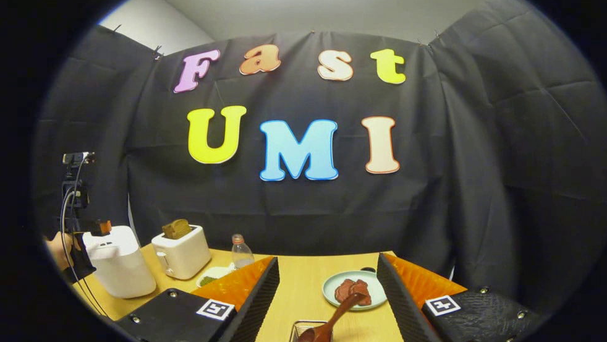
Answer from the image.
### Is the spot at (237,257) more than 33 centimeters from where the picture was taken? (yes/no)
Yes

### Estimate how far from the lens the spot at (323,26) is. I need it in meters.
1.216 meters

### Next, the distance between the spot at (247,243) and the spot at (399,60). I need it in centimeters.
137.0 centimeters

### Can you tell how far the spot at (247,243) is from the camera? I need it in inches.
34.7 inches

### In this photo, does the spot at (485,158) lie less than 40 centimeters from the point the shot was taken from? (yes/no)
No

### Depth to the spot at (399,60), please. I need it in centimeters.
88.1 centimeters

